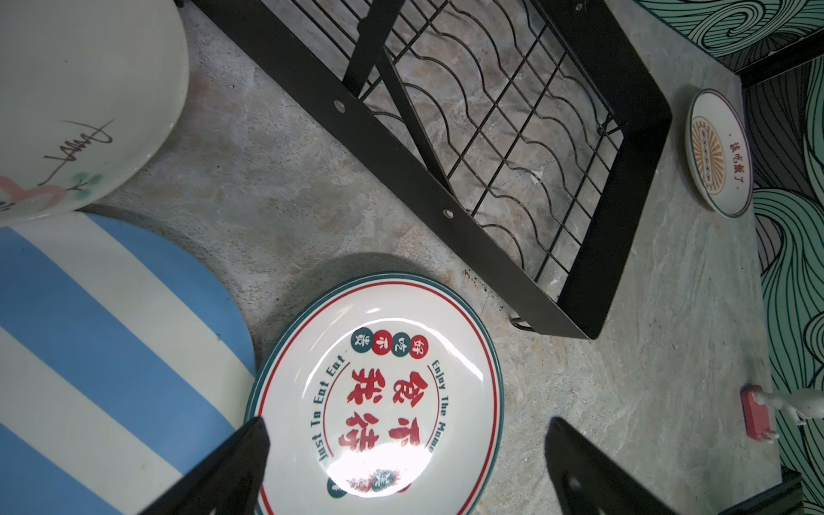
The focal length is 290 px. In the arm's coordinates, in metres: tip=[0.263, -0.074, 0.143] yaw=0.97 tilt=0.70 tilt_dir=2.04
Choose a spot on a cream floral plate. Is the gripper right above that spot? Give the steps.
Cream floral plate: pixel (80, 89)
Going straight down, the gripper lands at: (336, 361)
Gap right in the picture ~ -0.155 m
Gap up in the picture ~ 0.158 m
Picture right, in the arm's axes = (cos(yaw), sin(yaw)) = (cos(0.97), sin(0.97)) = (0.565, 0.825)
Picture up, in the arm's axes = (-sin(yaw), cos(yaw)) = (-0.825, 0.565)
Move = gap right * picture right + gap up * picture up = -0.155 * (0.565, 0.825) + 0.158 * (-0.825, 0.565) = (-0.218, -0.039) m
Goal = tip + move = (0.263, -0.074) + (-0.218, -0.039) = (0.045, -0.113) m
Distance to move = sqrt((-0.218)**2 + (-0.039)**2) = 0.221 m
Lined up (within 0.02 m)? 0.221 >= 0.02, so no
